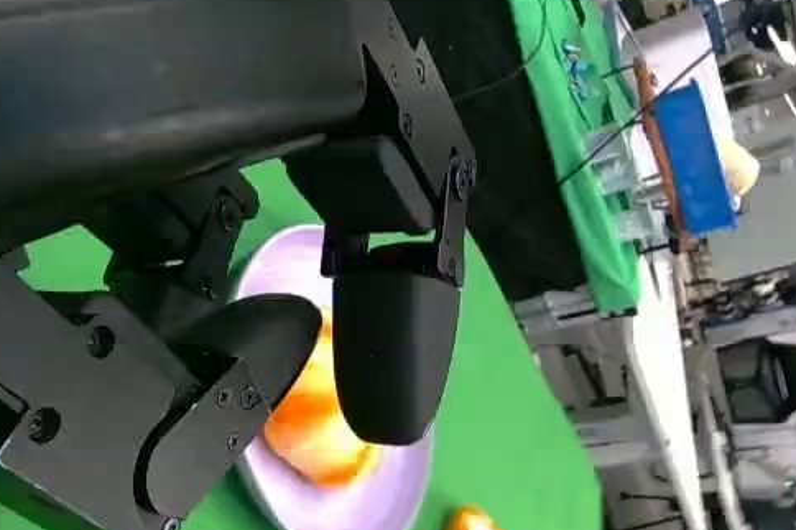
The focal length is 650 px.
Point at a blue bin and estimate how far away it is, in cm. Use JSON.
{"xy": [704, 196], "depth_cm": 101.8}
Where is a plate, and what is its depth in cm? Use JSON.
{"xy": [349, 525], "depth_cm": 37.5}
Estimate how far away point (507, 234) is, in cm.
104.5
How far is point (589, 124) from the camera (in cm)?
100.1
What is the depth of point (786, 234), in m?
1.252
